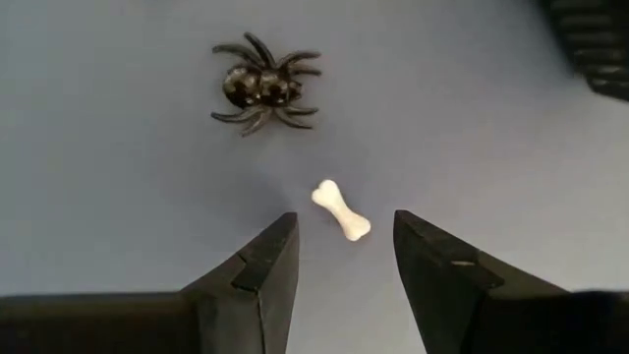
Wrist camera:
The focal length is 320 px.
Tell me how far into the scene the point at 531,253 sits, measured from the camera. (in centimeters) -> 14.8 cm.
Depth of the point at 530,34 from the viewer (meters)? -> 0.116 m.
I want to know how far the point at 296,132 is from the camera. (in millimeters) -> 103 mm.
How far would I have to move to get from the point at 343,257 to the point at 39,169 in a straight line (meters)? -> 0.098 m.
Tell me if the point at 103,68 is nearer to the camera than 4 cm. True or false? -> False.
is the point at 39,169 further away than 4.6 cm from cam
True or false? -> True.
